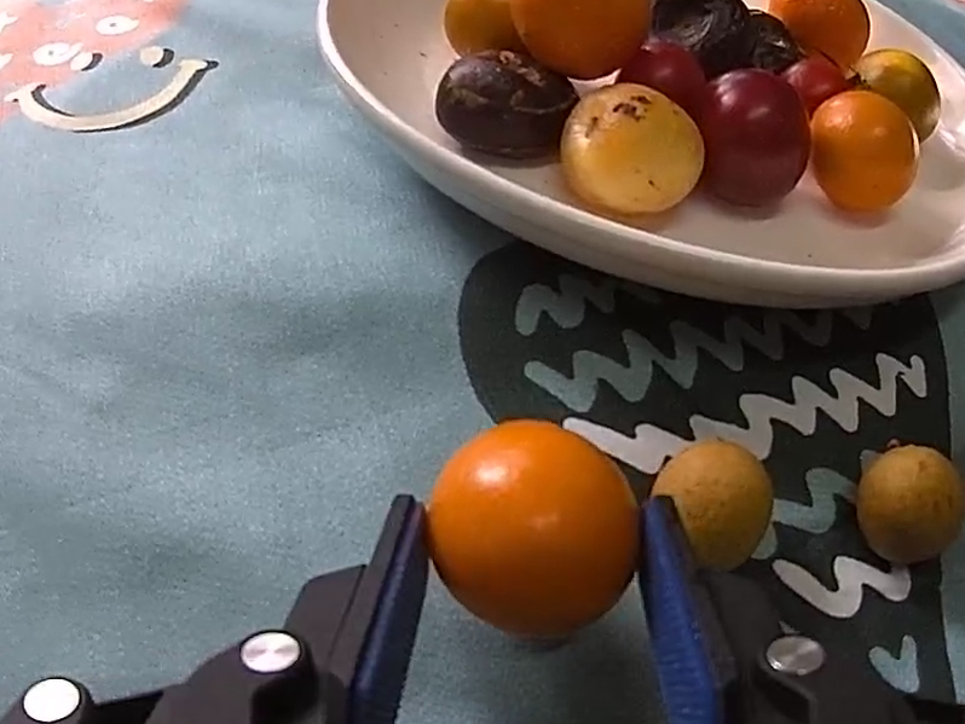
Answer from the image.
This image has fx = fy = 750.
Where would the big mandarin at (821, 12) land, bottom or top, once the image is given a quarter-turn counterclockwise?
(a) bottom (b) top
(b) top
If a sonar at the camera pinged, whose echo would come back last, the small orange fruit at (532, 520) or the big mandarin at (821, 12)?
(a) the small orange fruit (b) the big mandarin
(b) the big mandarin
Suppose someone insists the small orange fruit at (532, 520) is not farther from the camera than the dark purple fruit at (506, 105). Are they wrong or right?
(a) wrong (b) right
(b) right
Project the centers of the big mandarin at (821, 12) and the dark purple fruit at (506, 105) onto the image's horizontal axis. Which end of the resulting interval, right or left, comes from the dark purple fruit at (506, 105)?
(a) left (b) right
(a) left
